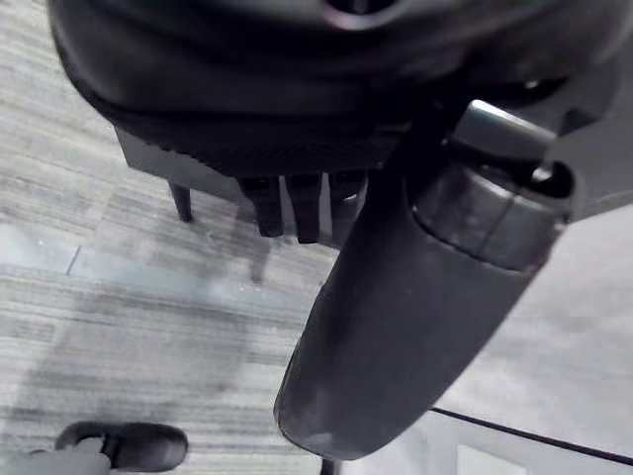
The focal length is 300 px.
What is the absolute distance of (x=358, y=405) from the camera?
69mm

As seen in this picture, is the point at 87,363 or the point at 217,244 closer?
the point at 87,363

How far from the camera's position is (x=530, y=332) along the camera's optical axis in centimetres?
35.9

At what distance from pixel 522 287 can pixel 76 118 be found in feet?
2.79

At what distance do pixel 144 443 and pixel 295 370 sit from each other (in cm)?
60.7

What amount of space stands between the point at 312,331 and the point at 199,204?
2.225 feet

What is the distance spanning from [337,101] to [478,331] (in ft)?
0.16

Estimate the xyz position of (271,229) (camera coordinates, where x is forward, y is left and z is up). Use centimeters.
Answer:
(14.8, 2.9, 1.0)

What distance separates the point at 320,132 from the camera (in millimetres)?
62

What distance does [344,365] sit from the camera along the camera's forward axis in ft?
0.21

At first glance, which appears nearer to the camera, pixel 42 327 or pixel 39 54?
pixel 42 327

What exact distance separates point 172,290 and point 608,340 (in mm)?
663

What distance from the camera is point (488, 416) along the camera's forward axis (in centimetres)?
37.3

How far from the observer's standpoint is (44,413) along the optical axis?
1.569 feet

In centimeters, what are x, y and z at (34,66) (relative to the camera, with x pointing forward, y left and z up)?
(61.9, 62.3, 38.4)

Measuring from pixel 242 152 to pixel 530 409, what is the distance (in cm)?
40.5

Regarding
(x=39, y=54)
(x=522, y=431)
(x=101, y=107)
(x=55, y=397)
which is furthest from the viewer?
(x=39, y=54)

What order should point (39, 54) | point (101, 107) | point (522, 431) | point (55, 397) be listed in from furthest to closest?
point (39, 54), point (55, 397), point (522, 431), point (101, 107)

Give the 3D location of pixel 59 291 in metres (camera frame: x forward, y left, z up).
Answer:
(0.532, 0.479, -0.074)

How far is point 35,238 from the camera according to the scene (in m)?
0.54

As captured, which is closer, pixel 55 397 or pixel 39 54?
pixel 55 397

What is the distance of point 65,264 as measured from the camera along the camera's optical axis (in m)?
0.55

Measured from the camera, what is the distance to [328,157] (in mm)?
73
